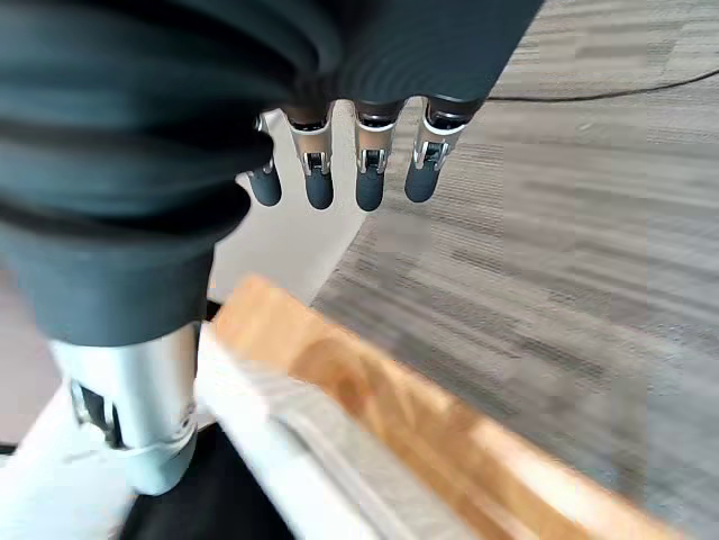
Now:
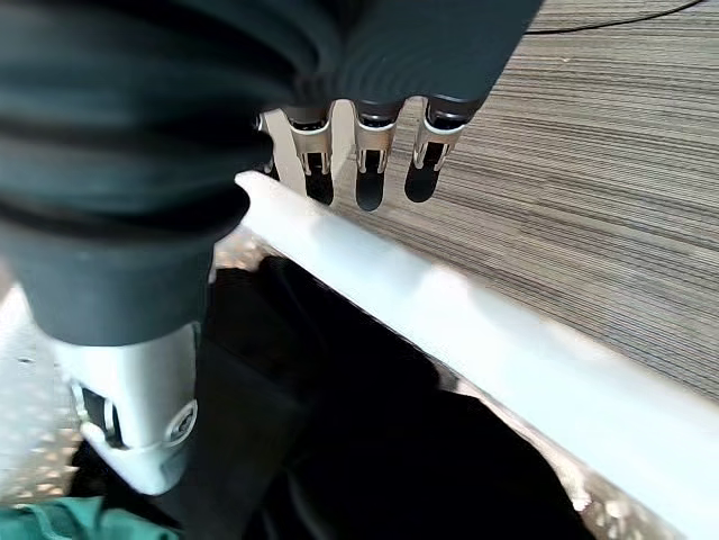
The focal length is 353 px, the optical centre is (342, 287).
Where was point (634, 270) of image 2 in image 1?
[680, 348]
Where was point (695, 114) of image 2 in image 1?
out of view
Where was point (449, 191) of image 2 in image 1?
[474, 257]
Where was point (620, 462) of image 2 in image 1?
out of view
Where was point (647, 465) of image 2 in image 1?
out of view
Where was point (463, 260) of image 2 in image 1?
[492, 329]
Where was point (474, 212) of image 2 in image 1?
[501, 279]
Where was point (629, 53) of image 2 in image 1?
[652, 121]
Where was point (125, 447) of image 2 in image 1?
on the gripper
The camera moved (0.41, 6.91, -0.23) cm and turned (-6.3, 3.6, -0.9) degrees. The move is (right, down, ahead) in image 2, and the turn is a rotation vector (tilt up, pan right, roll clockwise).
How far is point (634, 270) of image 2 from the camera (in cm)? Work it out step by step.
In image 1: (680, 348)
Lens distortion: small
With the camera's turn undone = (680, 348) rotated by (6.3, -3.6, 0.9) degrees = (635, 311)
Parallax in y = 311 − 270 = 41 px
Pixels from centre = 311 − 287 = 24 px
Depth = (focal length × move down − pixels from centre × move ahead) ÷ parallax = (353 × 6.91 − 24 × (-0.23)) ÷ 41 = (2439.23 − (-5.52)) ÷ 41 = 2444.75 ÷ 41 = 59.6 cm
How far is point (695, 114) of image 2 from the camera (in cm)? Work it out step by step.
In image 1: out of view, so can't triangulate
Depth ≈ 60.9 cm
